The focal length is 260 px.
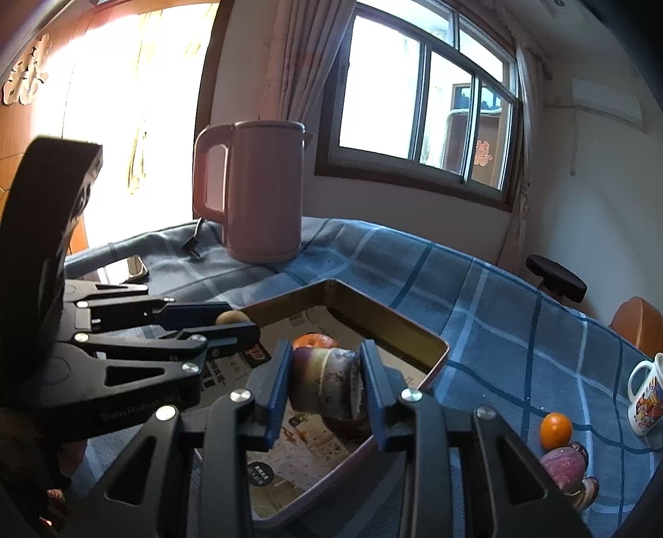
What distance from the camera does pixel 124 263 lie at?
0.316m

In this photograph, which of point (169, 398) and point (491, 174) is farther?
point (491, 174)

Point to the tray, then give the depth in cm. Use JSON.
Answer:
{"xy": [414, 335], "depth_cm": 21.9}

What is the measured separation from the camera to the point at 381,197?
128.6 centimetres

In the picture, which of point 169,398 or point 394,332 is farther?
point 394,332

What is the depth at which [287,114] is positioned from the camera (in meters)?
0.844

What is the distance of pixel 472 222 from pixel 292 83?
157.5 cm

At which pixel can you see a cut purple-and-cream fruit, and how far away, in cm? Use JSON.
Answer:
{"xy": [327, 383], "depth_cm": 10.0}

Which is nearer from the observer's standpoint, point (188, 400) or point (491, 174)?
point (188, 400)

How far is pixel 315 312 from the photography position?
282 millimetres

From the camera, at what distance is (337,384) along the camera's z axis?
0.326ft

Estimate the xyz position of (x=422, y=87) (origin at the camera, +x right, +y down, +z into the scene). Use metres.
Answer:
(0.590, -1.162, 1.089)

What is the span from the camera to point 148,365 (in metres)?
0.080

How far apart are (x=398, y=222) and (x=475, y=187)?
0.857 meters

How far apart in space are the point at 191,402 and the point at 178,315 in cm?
7.9

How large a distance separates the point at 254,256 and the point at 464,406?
35.5 cm

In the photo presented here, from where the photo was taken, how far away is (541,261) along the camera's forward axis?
1469 mm

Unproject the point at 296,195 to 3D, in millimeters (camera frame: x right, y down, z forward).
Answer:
(-44, -144, 398)

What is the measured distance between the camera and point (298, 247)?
44.1 cm
